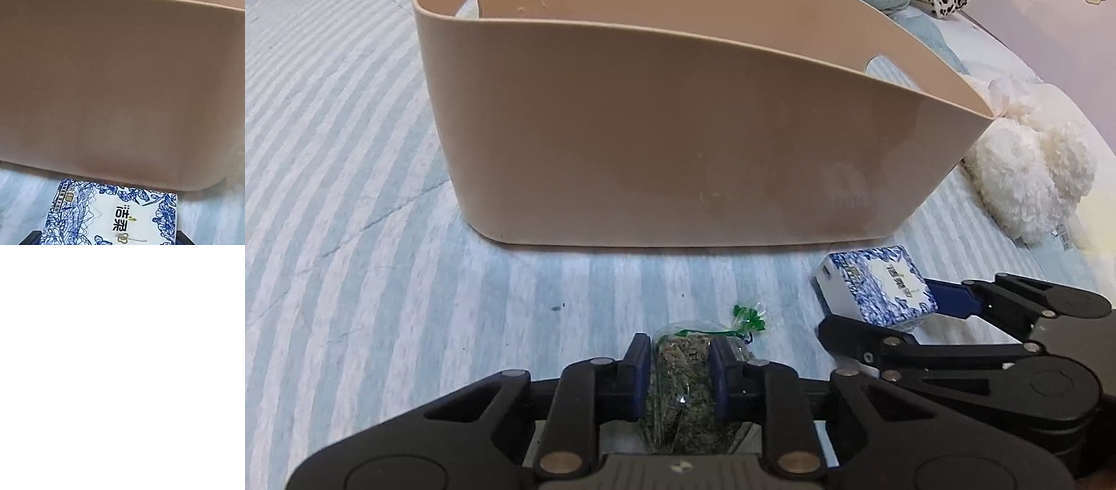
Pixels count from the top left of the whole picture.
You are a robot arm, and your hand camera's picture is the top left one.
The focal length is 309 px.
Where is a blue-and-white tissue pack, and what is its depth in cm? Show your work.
Pixel: (110, 232)
Opposite edges: (45, 225), (174, 243)
Size in the image = √((174 − 45)² + (243 − 225)²) = 130 px
True size ≈ 5.5 cm
Distance from the camera = focal length × true size / size in the image = 309 × 5.5 / 130 = 13.1 cm
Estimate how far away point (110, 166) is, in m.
0.167
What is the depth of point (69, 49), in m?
0.116
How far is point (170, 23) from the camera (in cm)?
9.9
